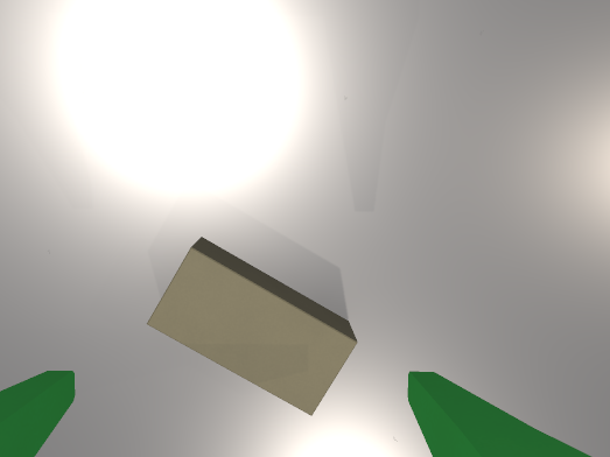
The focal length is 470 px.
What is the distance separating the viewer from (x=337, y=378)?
18.9 cm

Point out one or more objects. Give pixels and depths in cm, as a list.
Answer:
- block [254,325]: 16.1 cm

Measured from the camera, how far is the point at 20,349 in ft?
0.592

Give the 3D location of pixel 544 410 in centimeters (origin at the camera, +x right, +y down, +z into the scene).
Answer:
(9.5, 7.3, 19.5)

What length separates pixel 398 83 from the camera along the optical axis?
17.4 cm

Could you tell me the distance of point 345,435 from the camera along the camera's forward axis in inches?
7.58

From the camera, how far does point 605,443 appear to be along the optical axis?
0.199 m

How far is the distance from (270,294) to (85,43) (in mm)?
113

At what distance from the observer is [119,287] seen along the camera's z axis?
0.179 m

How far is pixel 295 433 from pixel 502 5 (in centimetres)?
18.1

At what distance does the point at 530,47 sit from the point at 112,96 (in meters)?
0.155

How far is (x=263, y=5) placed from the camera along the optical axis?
16.7 centimetres

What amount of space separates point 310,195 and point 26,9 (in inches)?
4.87

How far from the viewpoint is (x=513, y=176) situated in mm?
181

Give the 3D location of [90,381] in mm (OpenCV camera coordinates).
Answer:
(-85, 60, 184)
